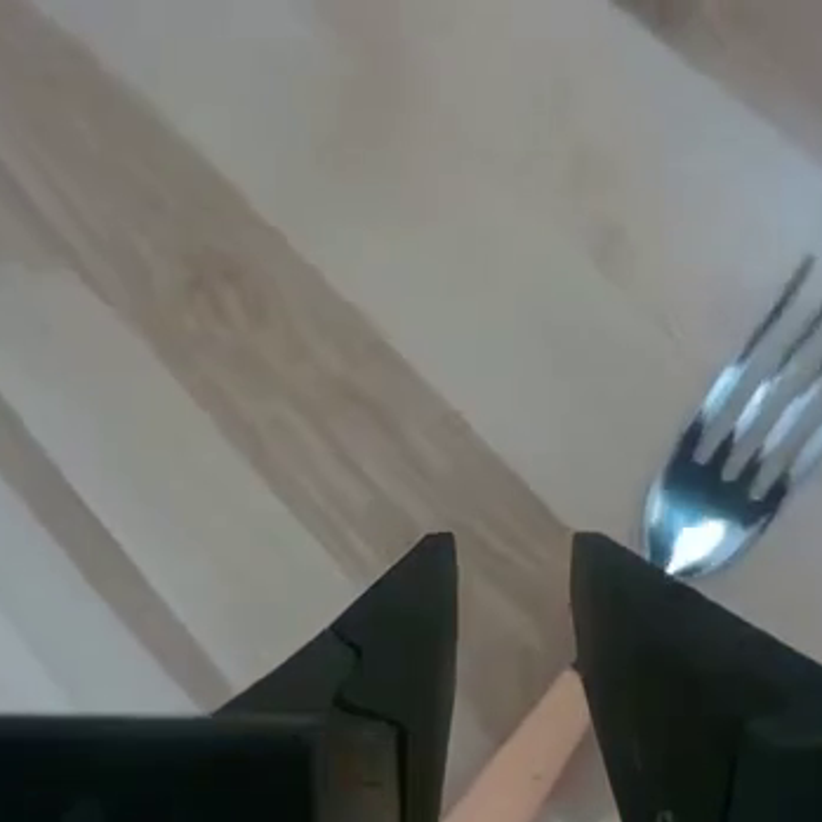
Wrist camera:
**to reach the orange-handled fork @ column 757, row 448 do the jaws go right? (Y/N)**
Y.

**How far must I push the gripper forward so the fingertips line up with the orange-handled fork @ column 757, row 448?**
Estimated 1.8 in.

